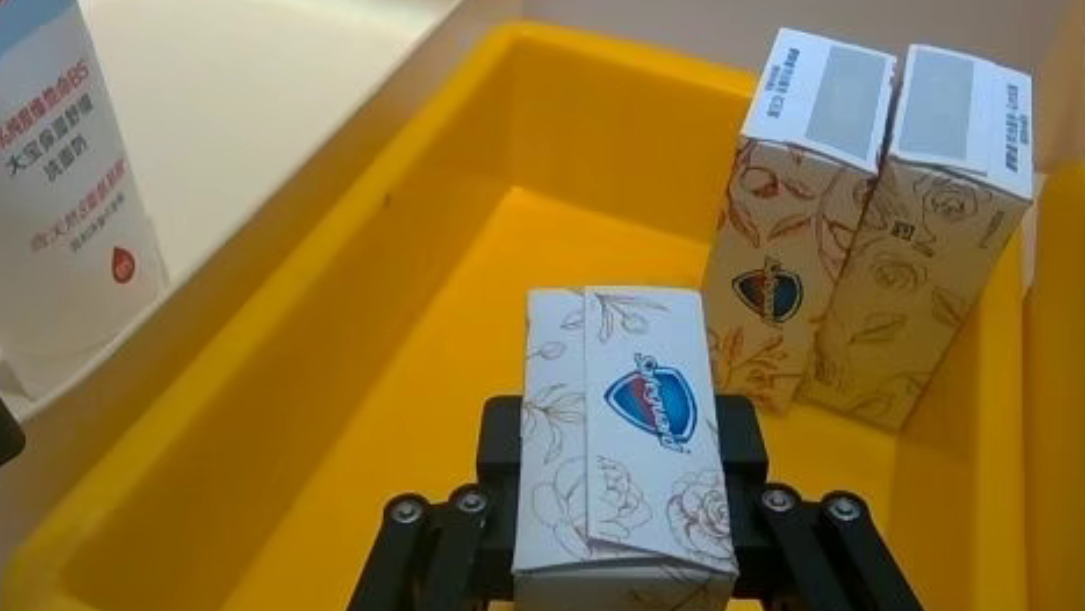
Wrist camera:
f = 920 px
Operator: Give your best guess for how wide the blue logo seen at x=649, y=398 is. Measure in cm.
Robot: I'd estimate 1.5 centimeters.
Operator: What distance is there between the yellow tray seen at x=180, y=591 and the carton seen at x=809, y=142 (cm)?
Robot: That's roughly 18.2 centimeters.
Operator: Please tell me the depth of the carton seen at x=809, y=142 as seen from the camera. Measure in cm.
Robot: It's about 22.7 centimeters away.
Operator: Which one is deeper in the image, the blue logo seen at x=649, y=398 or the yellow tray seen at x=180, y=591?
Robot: The yellow tray lies farther out.
